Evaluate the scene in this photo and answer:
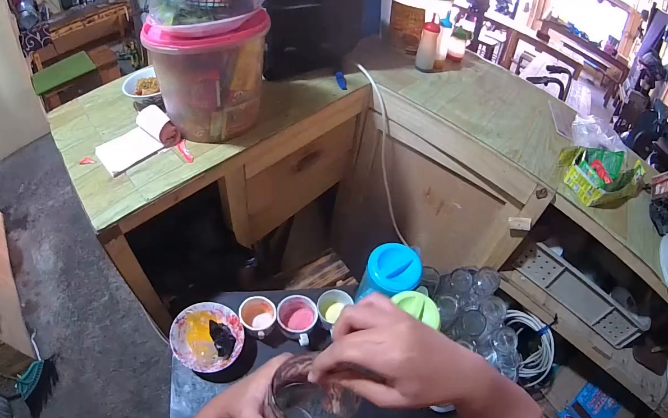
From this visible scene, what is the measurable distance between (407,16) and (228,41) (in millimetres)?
686

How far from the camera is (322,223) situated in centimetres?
136.5

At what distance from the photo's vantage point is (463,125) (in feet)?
2.733

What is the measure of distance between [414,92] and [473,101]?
0.187 metres

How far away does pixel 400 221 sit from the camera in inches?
45.68

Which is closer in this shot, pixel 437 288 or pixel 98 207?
pixel 98 207

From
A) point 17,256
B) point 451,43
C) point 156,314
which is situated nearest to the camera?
point 156,314

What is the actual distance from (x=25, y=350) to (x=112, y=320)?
0.529 meters

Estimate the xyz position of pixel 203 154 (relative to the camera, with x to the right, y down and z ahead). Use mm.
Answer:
(-261, -108, 659)

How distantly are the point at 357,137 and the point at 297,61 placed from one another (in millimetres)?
305

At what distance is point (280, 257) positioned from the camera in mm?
1122

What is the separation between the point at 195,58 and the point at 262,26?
0.468ft

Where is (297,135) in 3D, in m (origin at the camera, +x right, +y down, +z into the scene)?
(-0.084, -0.170, 0.786)

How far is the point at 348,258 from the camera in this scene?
134.6 centimetres

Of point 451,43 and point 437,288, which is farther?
point 451,43

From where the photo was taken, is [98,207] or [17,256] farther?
[17,256]

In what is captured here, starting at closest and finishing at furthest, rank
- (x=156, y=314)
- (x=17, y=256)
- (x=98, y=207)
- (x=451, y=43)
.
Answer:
(x=98, y=207) < (x=156, y=314) < (x=451, y=43) < (x=17, y=256)

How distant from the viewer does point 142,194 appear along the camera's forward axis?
1.865 feet

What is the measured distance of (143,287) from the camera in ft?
2.212

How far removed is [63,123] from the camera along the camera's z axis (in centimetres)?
68.1

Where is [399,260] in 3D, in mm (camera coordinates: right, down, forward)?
(131, 102, 671)

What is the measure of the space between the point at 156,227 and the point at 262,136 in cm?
29.3

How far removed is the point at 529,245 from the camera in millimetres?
911
